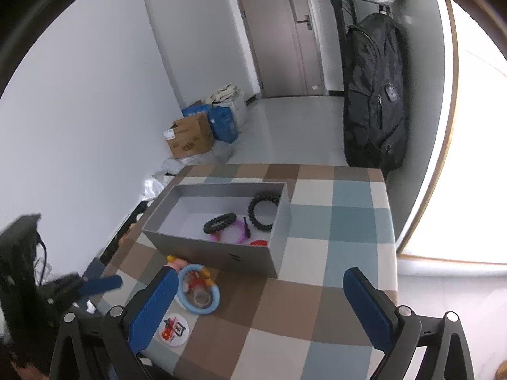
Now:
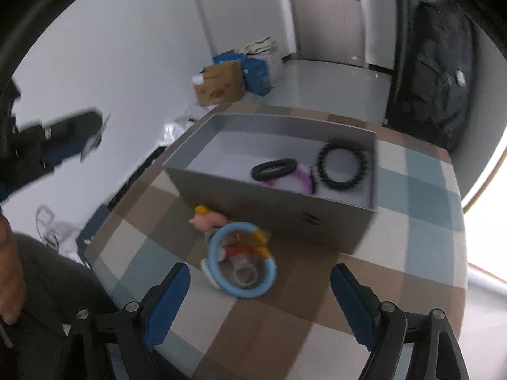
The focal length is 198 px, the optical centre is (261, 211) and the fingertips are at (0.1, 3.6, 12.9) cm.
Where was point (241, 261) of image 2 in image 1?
[198, 290]
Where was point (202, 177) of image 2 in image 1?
[168, 237]
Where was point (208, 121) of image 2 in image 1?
[169, 193]
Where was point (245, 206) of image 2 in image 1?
[198, 254]
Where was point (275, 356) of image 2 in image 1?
[226, 353]
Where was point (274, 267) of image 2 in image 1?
[217, 292]
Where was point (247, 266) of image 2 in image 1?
[203, 293]
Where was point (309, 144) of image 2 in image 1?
[243, 199]
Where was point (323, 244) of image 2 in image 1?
[256, 273]
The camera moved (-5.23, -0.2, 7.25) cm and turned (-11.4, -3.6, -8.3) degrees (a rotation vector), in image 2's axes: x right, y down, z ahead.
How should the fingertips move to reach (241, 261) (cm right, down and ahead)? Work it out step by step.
Same point in image 1: (198, 290)
Lens distortion: too large to triangulate
Estimated depth ≈ 15.1 cm
Right of the camera ≈ -1.6 cm
Down from the camera ≈ 4.0 cm
Offset = (right, down, depth) - fingertips = (-1.6, 4.0, 15.1) - (0.1, 3.6, 12.9) = (-1.7, 0.4, 2.2) cm
Between the fingers? no
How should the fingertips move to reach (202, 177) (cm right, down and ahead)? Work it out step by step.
Same point in image 1: (168, 237)
Lens distortion: too large to triangulate
Estimated depth ≈ 14.9 cm
Right of the camera ≈ -4.7 cm
Down from the camera ≈ -2.6 cm
Offset = (right, down, depth) - fingertips = (-4.7, -2.6, 14.9) - (0.1, 3.6, 12.9) = (-4.8, -6.2, 2.0) cm
Between the fingers? no
